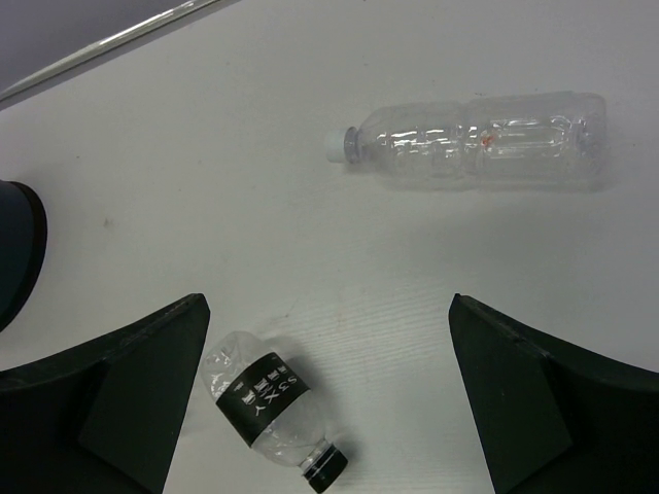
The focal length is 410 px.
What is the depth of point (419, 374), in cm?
31.8
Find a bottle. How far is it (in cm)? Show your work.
Pixel: (264, 398)
Edges: (244, 440), (307, 386)
Span in pixels = sqrt((307 - 244)^2 + (440 - 386)^2) = 83 px
Actual span ≈ 6.0 cm
Distance from the camera = focal length * actual span / span in pixels = 410 * 6.0 / 83 = 29.6 cm
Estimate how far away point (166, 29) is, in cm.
55.0
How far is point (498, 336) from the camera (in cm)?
10.3
